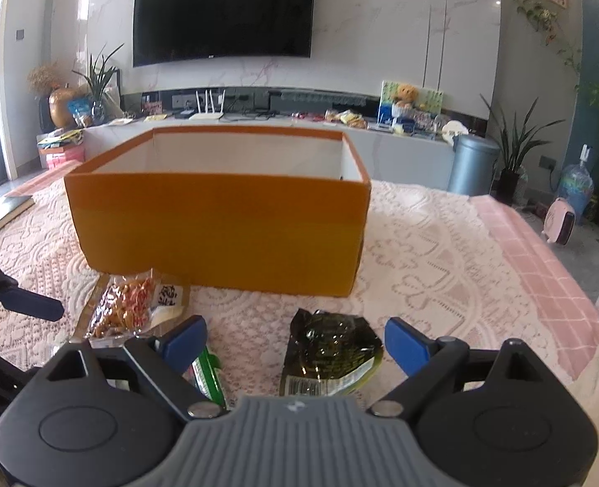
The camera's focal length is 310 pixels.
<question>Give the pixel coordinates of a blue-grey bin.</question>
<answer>column 472, row 164</answer>
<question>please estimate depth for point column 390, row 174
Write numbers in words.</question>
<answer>One hundred sixty-six centimetres</answer>
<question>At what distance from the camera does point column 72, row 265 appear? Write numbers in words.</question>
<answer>Thirty centimetres</answer>
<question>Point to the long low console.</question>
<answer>column 405, row 149</answer>
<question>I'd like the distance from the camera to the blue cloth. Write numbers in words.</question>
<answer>Not in view</answer>
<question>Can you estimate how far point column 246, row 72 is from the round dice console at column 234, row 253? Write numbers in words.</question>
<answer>Not in the image</answer>
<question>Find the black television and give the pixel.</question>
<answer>column 223, row 14</answer>
